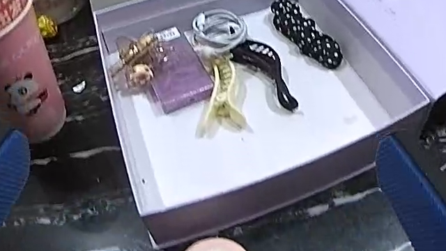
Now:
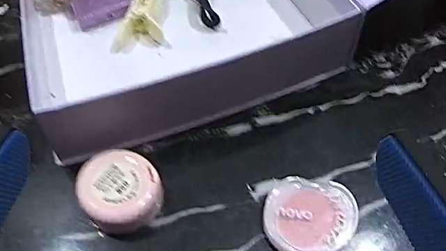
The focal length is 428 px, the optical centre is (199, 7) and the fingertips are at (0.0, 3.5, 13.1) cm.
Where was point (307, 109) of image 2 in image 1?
[379, 188]
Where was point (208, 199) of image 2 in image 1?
out of view
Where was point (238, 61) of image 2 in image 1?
[324, 157]
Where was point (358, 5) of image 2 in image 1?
[428, 96]
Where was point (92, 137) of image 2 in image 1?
[189, 226]
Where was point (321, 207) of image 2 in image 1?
out of view
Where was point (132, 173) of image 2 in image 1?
out of view
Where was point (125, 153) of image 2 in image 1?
[221, 241]
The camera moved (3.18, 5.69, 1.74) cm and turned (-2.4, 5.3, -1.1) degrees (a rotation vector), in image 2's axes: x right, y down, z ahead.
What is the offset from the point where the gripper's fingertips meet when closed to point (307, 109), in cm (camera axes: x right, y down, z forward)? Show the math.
Match in image 1: (379, 188)
Lens distortion: too large to triangulate
Estimated depth ≈ 28.6 cm
Right of the camera ≈ 7.6 cm
Down from the camera ≈ 7.1 cm
From the fingertips = (right, down, depth) - fingertips = (7.6, 7.1, 28.6) - (0.0, 3.5, 13.1) = (7.6, 3.6, 15.5) cm
Would the fingertips close on that exact spot? no
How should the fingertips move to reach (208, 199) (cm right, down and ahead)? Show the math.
Match in image 1: out of view, so can't triangulate
Estimated depth ≈ 23.9 cm
Right of the camera ≈ 0.5 cm
Down from the camera ≈ 11.5 cm
From the fingertips = (right, down, depth) - fingertips = (0.5, 11.5, 23.9) - (0.0, 3.5, 13.1) = (0.5, 8.0, 10.8) cm
Would the fingertips close on that exact spot? no
